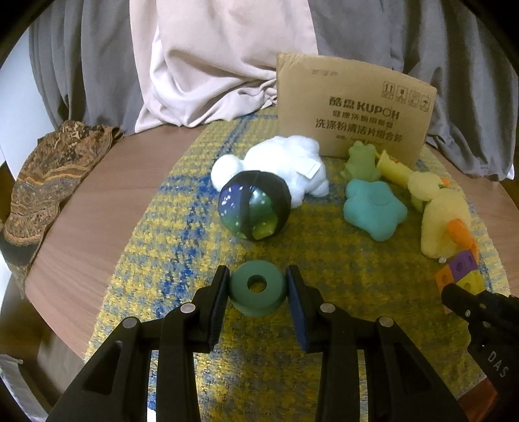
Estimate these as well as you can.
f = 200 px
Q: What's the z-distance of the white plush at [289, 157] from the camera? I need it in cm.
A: 18.6 cm
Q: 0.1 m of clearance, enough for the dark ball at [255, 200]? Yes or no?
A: yes
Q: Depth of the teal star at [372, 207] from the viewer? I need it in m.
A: 0.172 m
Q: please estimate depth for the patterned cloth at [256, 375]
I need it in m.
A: 0.107 m
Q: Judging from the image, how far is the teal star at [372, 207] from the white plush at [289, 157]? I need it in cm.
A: 9.6 cm
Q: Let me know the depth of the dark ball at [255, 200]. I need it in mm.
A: 147 mm
